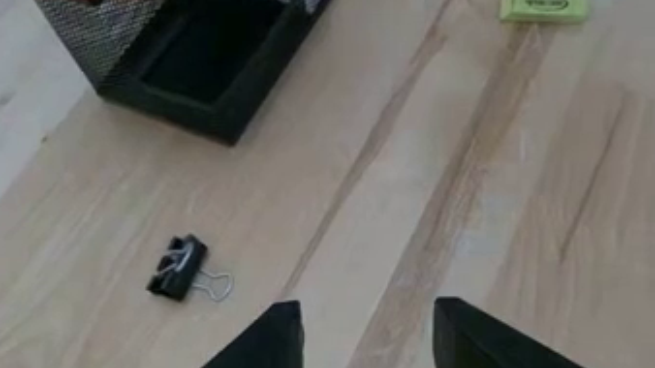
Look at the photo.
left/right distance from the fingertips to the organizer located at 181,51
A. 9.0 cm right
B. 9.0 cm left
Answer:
B.
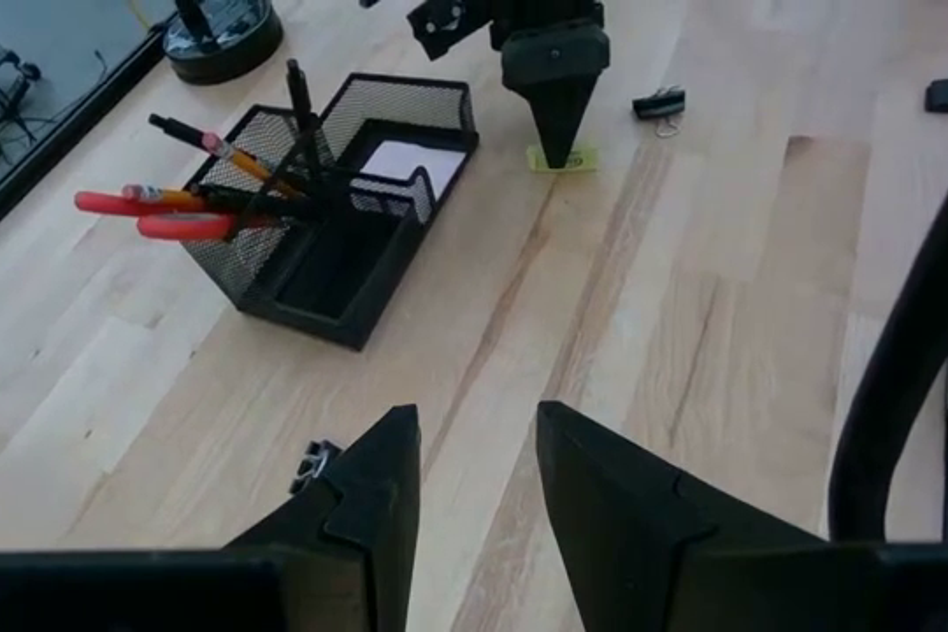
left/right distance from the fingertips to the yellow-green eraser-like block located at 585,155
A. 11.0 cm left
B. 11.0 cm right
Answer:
B.
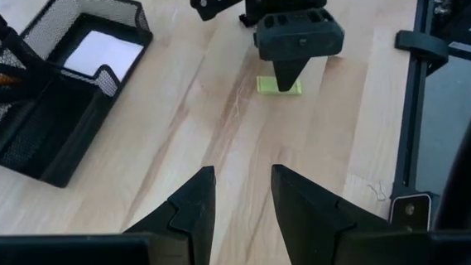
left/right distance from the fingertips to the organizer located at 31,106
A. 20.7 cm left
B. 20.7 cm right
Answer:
A.
